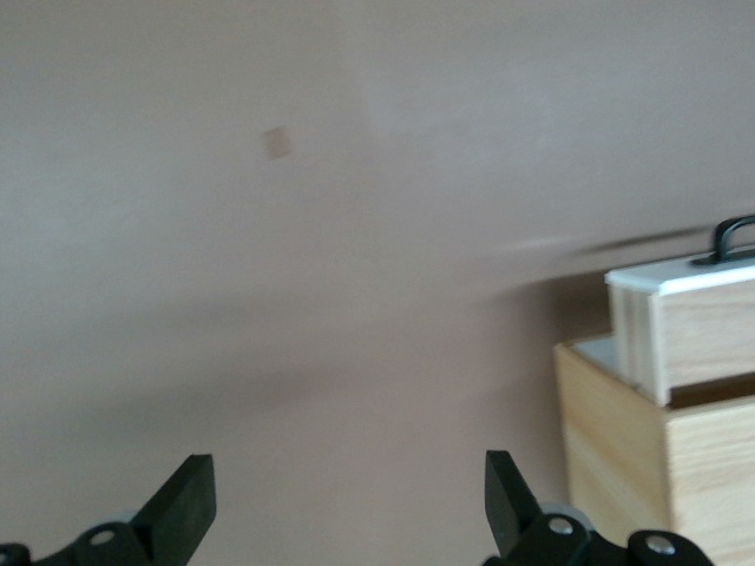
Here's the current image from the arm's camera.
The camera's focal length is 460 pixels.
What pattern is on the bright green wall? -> The wall is greyish-beige, not green.
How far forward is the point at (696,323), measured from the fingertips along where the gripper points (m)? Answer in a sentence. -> Only counting the approach direction, the point at (696,323) is forward of the fingertip plane by 0.25 meters.
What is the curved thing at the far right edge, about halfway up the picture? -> It is a black handle.
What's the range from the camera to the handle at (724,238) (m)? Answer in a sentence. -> The picture puts the handle at (724,238) at a depth of 0.38 meters.
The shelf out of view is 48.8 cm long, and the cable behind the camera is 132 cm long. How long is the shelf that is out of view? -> The shelf is 48.8 cm long.
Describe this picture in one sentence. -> Two black gripper fingers are at the bottom in front of a plain wall, with light wooden box-like pieces stacked on the right, the upper one having a white top and a black handle.
